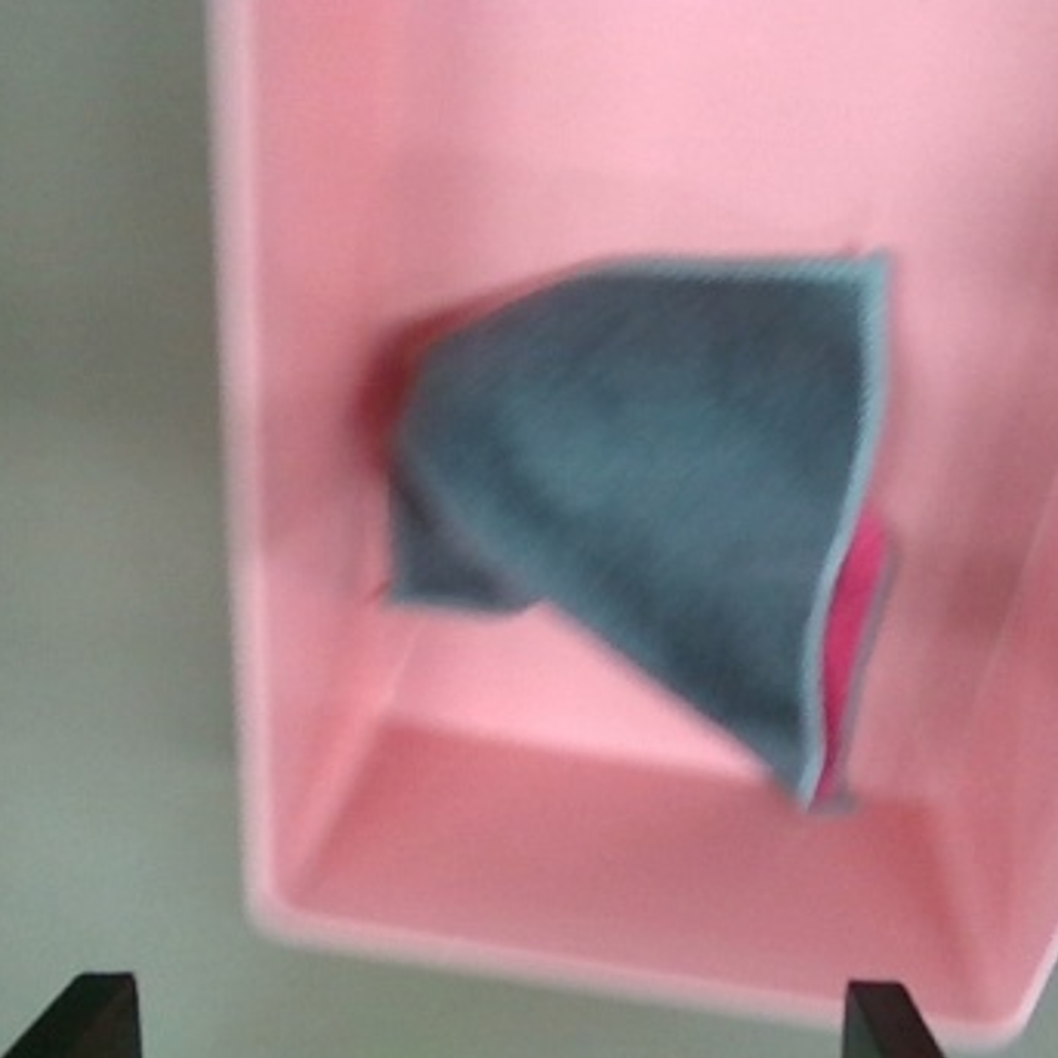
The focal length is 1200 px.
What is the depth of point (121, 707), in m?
0.47
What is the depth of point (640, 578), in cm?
37.9
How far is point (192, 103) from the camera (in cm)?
34.9
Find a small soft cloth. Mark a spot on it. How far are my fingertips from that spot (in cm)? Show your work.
Where the fingertips would meet: pixel (506, 1007), depth ~ 16.4 cm
Small soft cloth: pixel (633, 451), depth ~ 35.8 cm
Forward = object depth - fingertip depth = 35.8 - 16.4 = 19.4 cm
Right of the fingertips ~ 2.6 cm
Down from the fingertips ~ -9.6 cm
Total distance = sqrt(forward**2 + right**2 + down**2) = sqrt(19.4**2 + 2.6**2 + (-9.6)**2) = 21.8 cm
